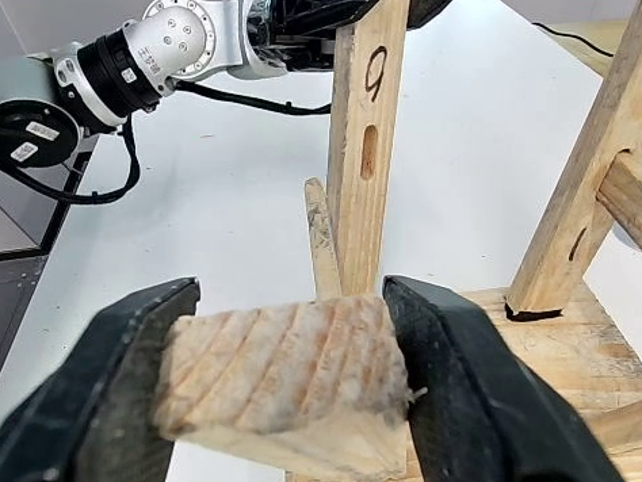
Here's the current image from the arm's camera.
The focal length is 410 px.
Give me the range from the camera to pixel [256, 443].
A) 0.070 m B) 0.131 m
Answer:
A)
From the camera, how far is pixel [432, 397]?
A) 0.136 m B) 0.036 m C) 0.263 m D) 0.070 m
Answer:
D)
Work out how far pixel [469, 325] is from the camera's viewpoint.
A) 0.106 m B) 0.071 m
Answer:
B)
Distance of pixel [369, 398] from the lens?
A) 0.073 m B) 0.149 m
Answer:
A)
